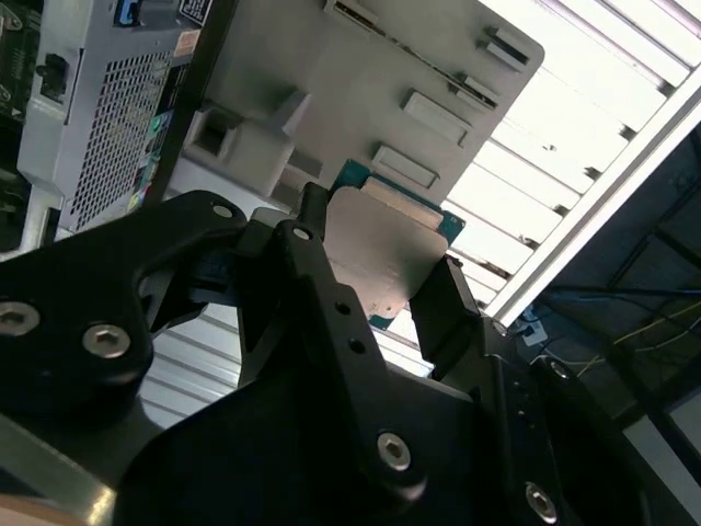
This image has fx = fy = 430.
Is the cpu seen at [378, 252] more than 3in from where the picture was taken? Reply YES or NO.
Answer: YES.
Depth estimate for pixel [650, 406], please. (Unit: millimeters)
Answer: It's 1313mm away.
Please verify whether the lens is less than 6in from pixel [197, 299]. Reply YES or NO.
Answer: YES.
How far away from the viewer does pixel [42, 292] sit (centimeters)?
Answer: 6.3cm from the camera.
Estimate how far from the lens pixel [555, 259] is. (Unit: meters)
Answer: It's 0.413m away.
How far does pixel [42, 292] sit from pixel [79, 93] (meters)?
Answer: I'd say 0.170m.
